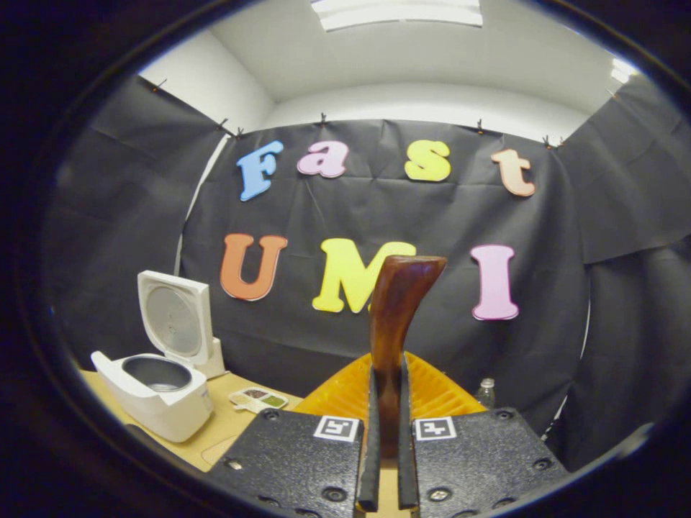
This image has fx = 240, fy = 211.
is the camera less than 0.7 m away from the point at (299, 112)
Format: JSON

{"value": false}

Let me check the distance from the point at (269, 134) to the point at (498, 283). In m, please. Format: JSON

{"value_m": 1.351}

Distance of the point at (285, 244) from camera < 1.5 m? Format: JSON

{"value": true}

